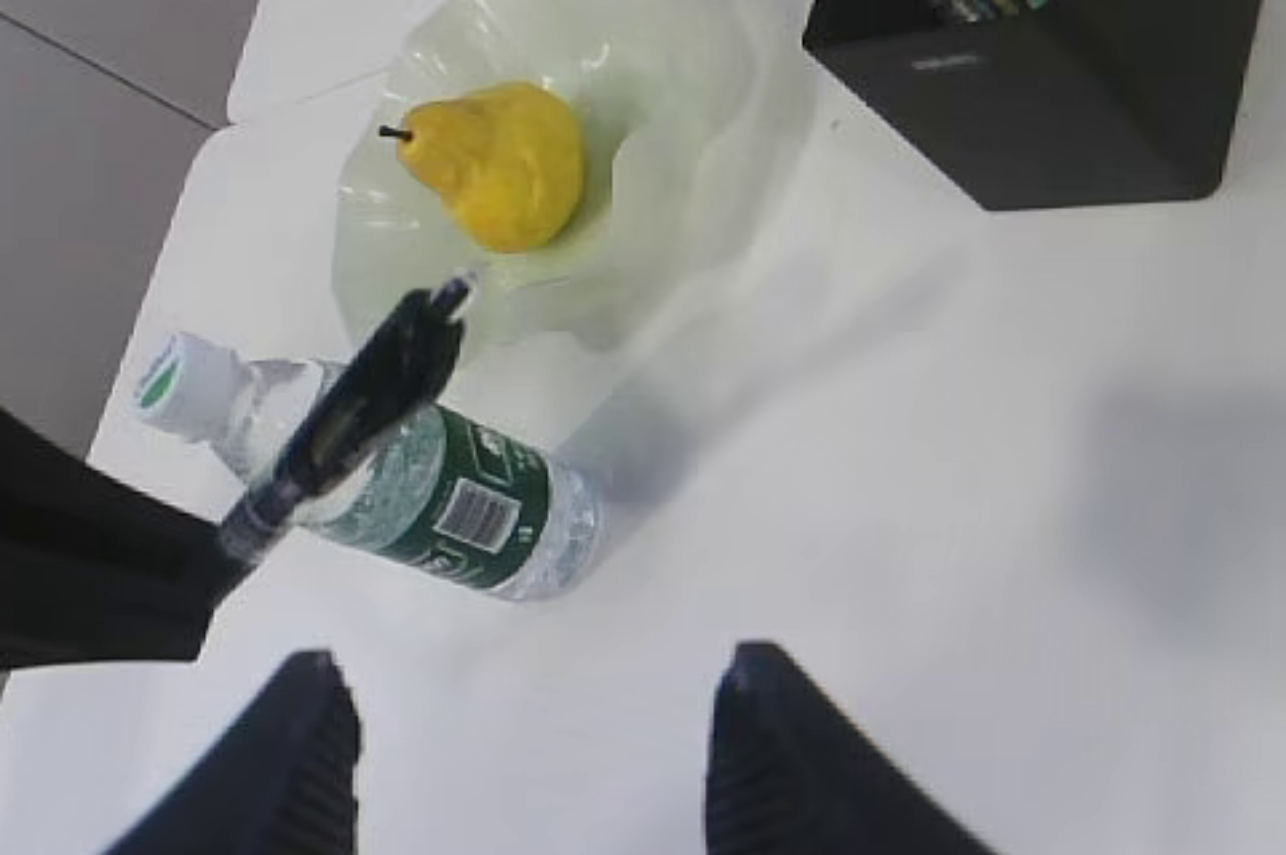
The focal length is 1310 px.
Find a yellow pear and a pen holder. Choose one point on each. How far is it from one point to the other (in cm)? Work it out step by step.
Yellow pear: at (501, 150), depth ~ 55.0 cm
Pen holder: at (1100, 97), depth ~ 33.7 cm
Difference in the image plane ~ 16.1 cm
Depth difference = 55.0 - 33.7 = 21.3 cm
Straight-line distance = sqrt(difference in the image plane**2 + depth difference**2) = sqrt(16.1**2 + 21.3**2) = 26.7 cm
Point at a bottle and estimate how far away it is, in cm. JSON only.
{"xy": [458, 500], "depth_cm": 45.8}
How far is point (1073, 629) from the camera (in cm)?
35.7
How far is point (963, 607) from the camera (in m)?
0.383
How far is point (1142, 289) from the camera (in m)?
0.378
